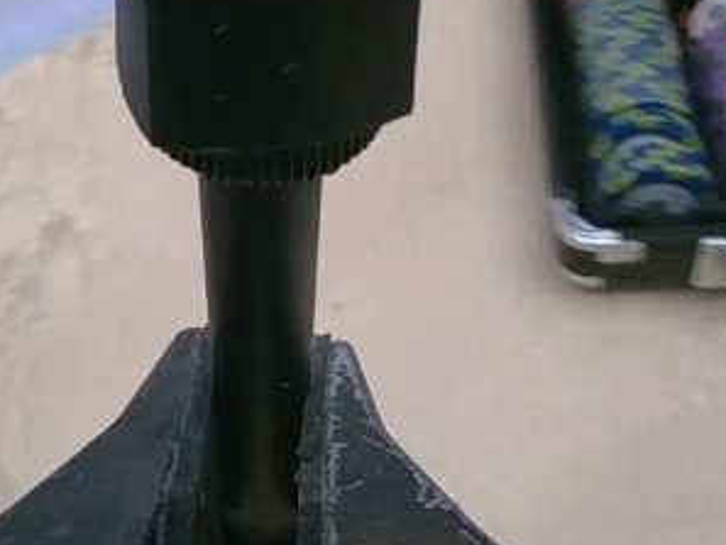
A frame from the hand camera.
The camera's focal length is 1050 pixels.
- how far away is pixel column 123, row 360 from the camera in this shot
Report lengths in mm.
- Approximately 384 mm.
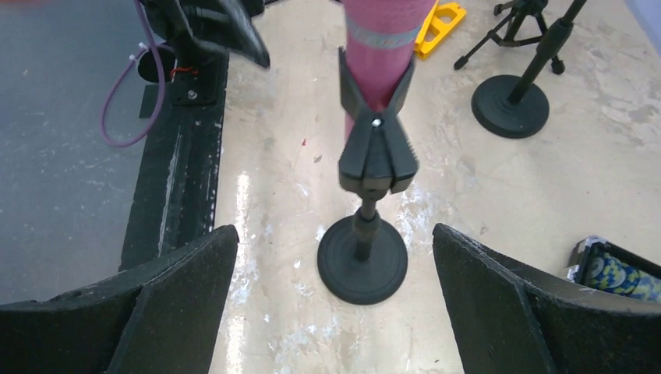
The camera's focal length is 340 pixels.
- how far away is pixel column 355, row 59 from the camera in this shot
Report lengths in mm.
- Approximately 166 mm.
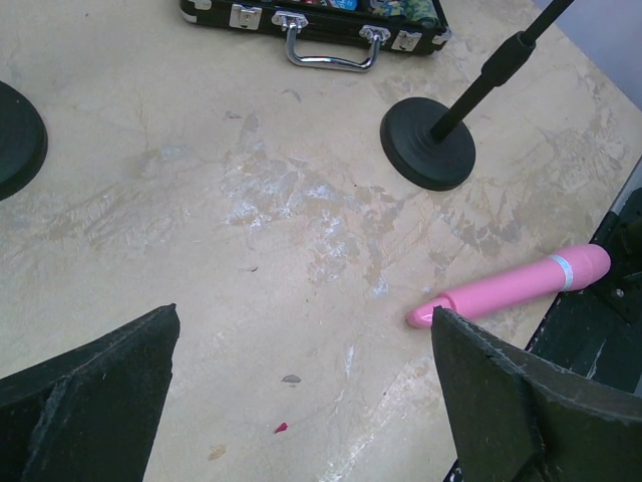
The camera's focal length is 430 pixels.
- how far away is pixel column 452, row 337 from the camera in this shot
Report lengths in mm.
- Approximately 122 mm.
